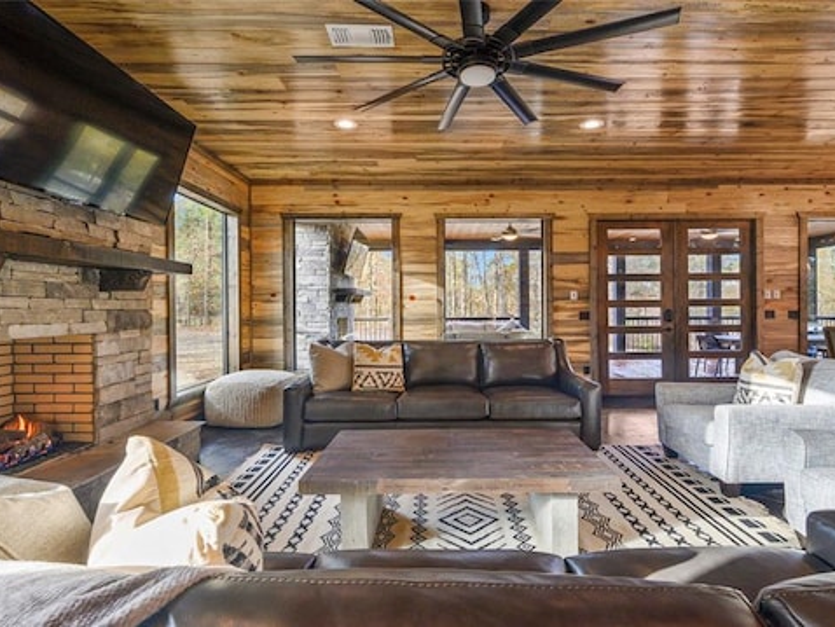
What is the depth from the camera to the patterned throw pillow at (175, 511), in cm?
90.0
